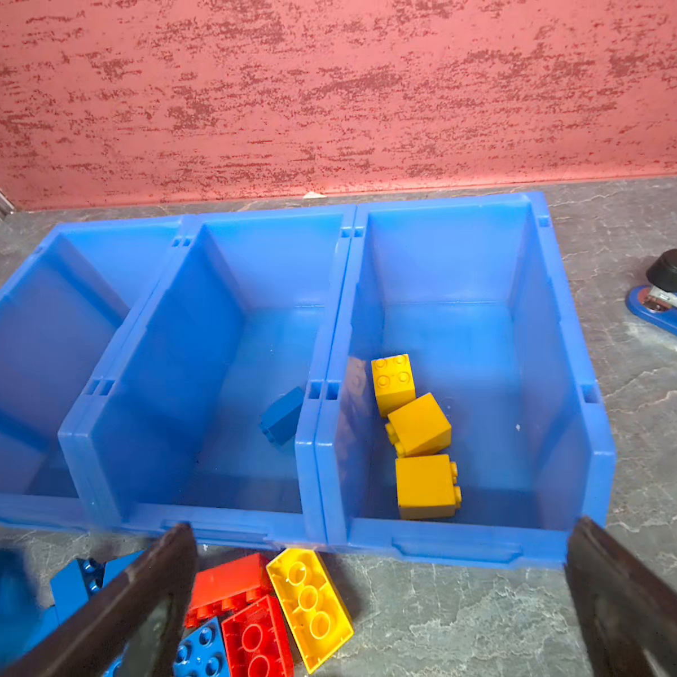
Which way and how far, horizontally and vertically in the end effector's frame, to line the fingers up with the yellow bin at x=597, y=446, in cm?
It's 10.7cm to the right and 4.2cm down.

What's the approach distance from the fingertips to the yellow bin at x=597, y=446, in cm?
8.1cm along the approach axis.

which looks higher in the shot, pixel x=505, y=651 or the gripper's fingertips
The gripper's fingertips are higher in the shot.

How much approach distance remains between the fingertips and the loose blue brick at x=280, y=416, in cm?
18.3cm or so.

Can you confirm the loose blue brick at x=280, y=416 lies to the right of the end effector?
nope

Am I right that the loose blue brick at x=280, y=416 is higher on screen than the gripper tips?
Yep.

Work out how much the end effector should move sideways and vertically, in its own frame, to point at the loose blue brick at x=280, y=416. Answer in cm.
It's 8.0cm to the left and 10.7cm down.

